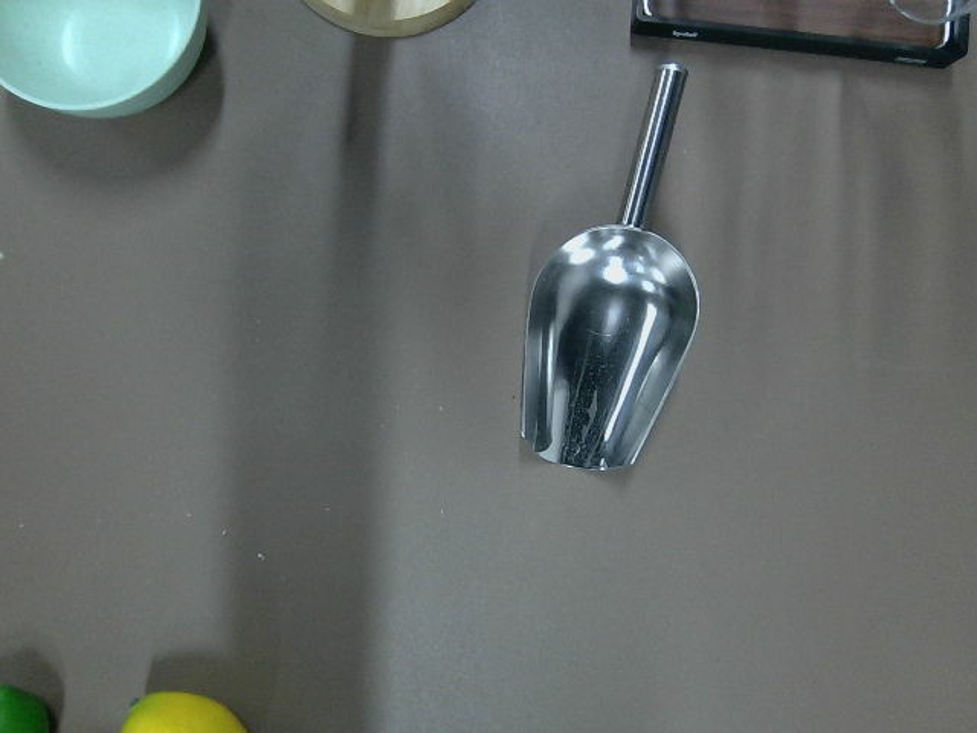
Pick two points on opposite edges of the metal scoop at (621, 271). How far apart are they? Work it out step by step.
Actual size: about 23.9 cm
Endpoints: (582, 468), (662, 67)
Size in pixels = sqrt((662 - 582)^2 + (468 - 67)^2) = 409 px
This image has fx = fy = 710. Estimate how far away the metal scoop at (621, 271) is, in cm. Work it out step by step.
Depth = focal length * actual size / size in pixels = 710 * 23.9 / 409 = 41.5 cm
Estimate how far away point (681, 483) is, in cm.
44.6
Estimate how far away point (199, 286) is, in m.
0.442
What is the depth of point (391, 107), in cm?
45.1
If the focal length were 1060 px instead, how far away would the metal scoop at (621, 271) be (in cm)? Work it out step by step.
Depth = focal length * actual size / size in pixels = 1060 * 23.9 / 409 = 61.9 cm
